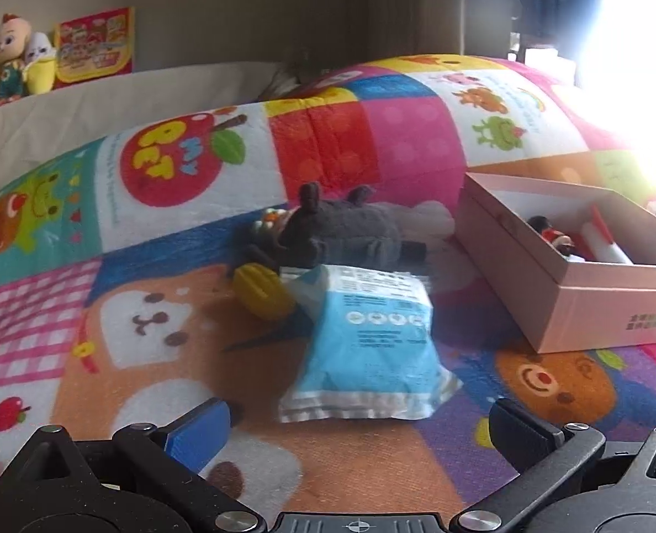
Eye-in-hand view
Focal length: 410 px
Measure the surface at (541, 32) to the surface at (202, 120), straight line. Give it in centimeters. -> Around 154.9 centimeters.
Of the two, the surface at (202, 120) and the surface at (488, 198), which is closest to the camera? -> The surface at (488, 198), I think.
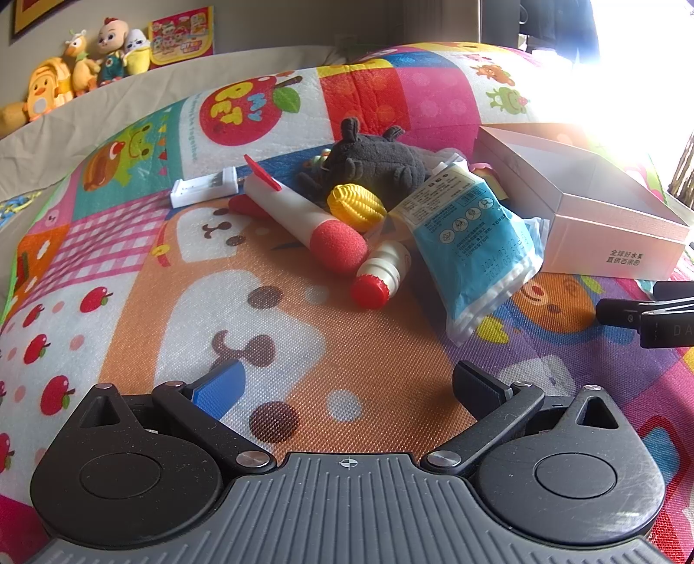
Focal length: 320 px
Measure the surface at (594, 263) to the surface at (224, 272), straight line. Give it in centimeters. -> Around 30.1 centimeters.
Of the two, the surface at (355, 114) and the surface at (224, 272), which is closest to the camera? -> The surface at (224, 272), I think.
